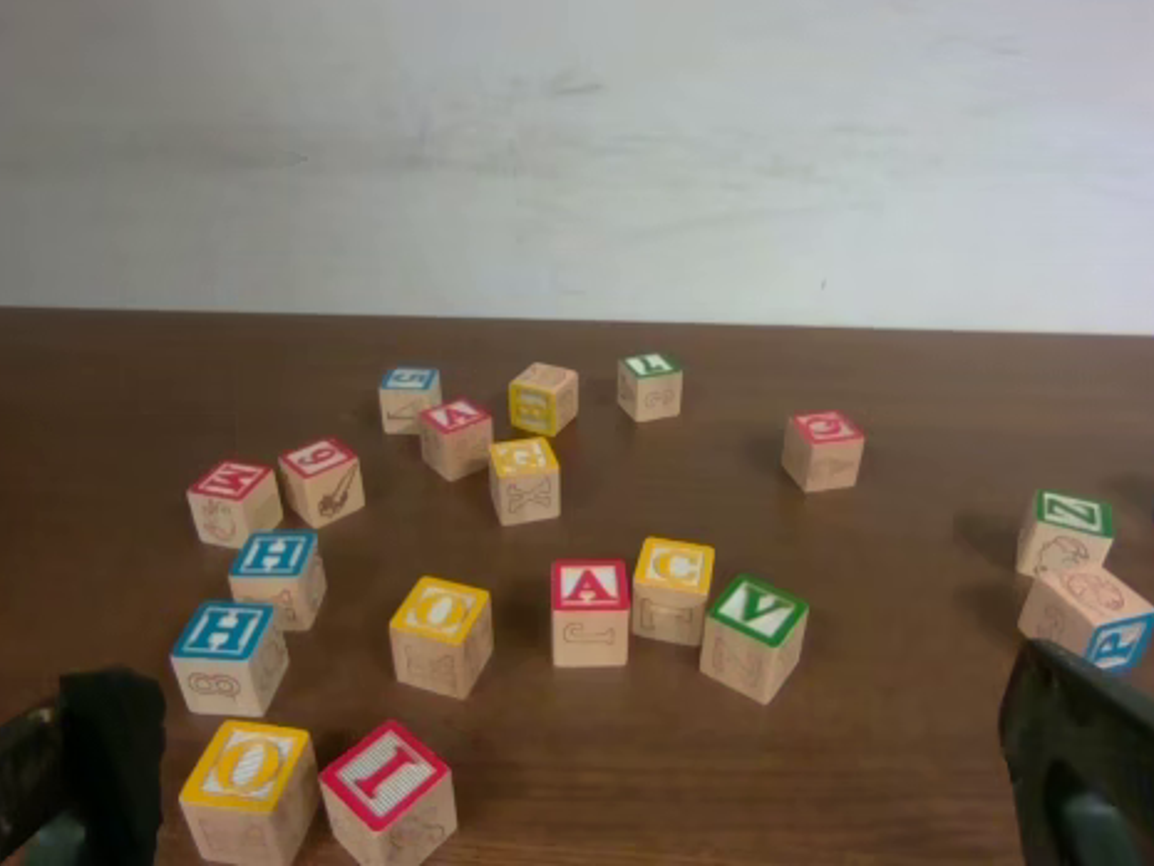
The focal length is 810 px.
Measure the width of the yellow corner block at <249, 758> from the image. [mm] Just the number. 31
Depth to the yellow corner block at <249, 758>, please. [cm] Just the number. 25
